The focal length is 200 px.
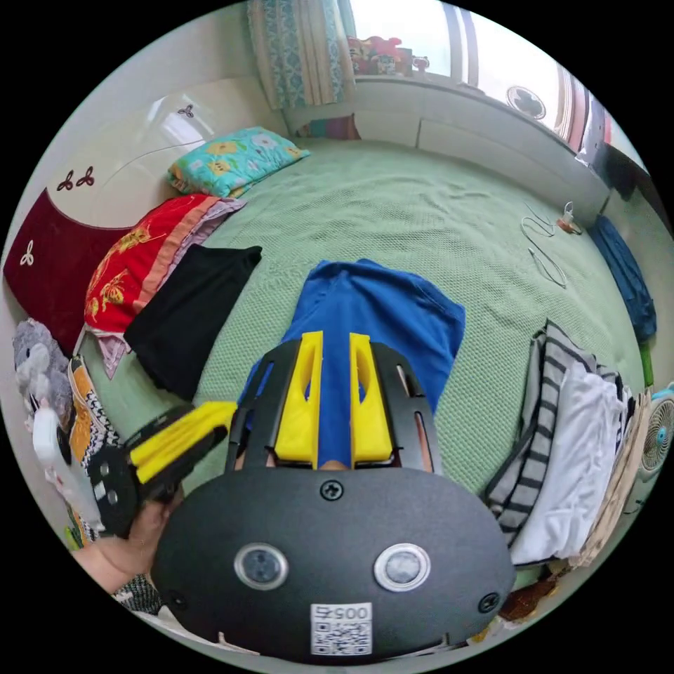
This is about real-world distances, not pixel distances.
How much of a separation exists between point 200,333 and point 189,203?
44.2cm

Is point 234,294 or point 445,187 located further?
point 445,187

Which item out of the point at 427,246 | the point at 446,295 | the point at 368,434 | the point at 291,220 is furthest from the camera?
the point at 291,220

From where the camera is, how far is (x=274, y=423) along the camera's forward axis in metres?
0.068

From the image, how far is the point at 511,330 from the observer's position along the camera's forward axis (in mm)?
236

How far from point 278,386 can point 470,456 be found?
0.236 meters

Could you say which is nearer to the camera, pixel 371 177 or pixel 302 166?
pixel 371 177

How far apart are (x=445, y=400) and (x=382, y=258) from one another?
0.235 m

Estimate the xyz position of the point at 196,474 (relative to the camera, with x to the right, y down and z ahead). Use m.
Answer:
(-0.206, 0.191, 0.199)

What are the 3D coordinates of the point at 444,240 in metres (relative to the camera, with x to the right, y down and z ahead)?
(0.209, -0.199, 0.326)

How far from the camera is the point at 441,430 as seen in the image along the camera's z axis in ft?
0.642

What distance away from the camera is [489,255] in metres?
0.306

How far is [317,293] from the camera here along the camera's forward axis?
278 mm

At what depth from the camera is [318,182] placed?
0.479m

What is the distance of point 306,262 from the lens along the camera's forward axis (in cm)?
31.5

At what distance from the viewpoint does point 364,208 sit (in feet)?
1.248

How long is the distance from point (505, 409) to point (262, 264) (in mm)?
452

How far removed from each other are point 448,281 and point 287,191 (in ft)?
1.686

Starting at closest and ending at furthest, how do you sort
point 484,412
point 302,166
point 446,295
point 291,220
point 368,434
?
point 368,434 < point 484,412 < point 446,295 < point 291,220 < point 302,166

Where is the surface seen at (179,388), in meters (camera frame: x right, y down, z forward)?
(-0.226, 0.066, 0.219)

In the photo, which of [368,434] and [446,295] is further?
[446,295]

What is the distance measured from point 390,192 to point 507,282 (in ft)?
1.189

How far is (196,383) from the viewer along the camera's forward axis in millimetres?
235
